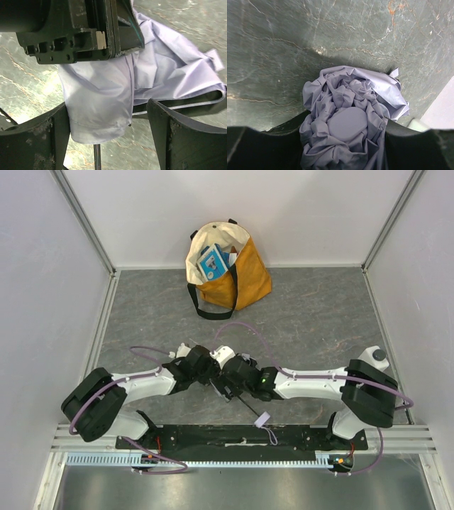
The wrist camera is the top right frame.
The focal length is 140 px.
(1) What is the separation between the fingertips and the umbrella at (349,117)?
Solution: about 2.3 inches
